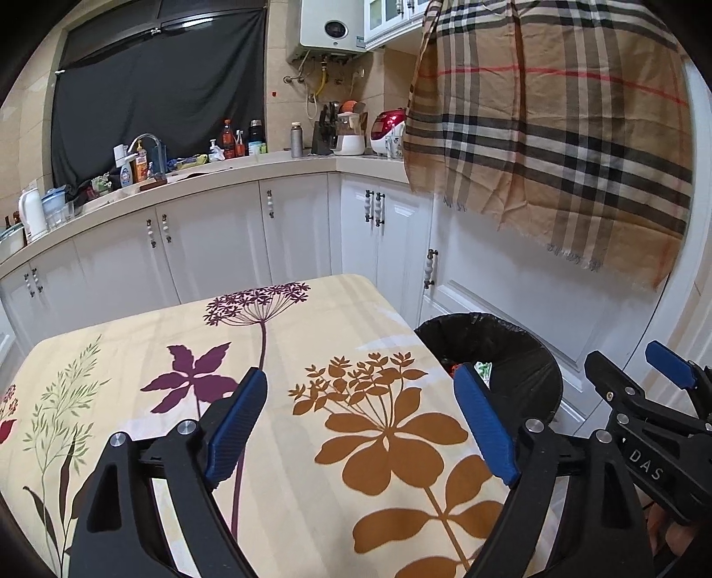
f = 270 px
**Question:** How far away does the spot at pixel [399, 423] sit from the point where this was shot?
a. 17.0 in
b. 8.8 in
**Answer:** b

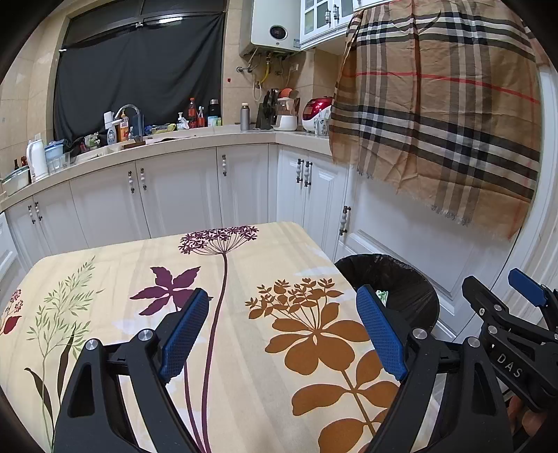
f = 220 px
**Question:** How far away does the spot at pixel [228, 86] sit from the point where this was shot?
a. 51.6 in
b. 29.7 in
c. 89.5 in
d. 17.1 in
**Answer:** a

